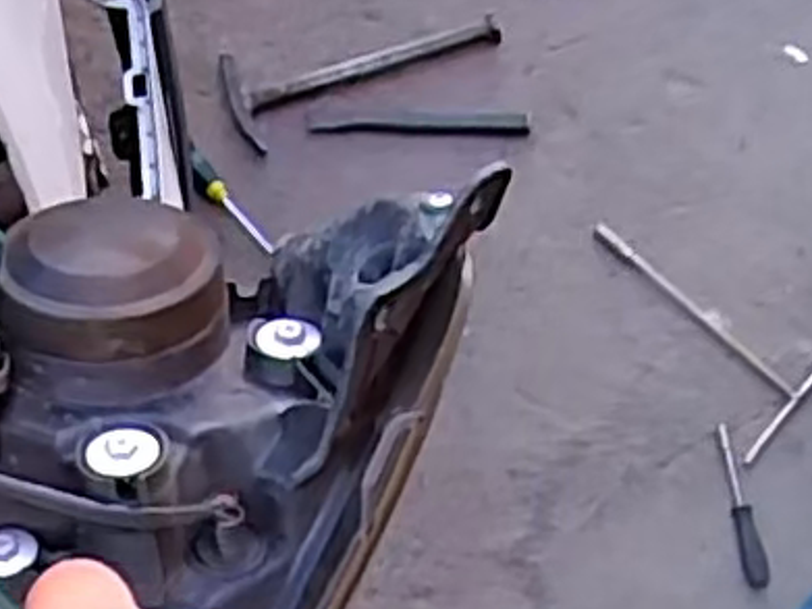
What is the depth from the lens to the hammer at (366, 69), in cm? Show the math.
Edge pixels: (219, 80), (501, 40)
True size across the line of sight ≈ 32.1 cm
Size in pixels = √((501 − 219)² + (80 − 40)²) = 285 px
Focal length ≈ 1230 px
Depth = focal length × true size ÷ size in pixels = 1230 × 32.1 ÷ 285 = 138.5 cm
